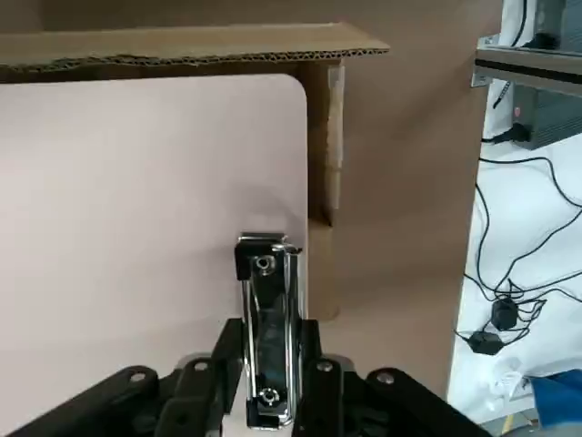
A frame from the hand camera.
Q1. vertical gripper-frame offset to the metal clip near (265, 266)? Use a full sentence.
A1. In the gripper frame, the vertical correction needed to align with the metal clip near (265, 266) is 3.2 cm up.

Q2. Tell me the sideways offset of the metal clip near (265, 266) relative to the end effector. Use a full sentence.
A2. Taken left-right from the claw, the metal clip near (265, 266) is located 0.3 cm left.

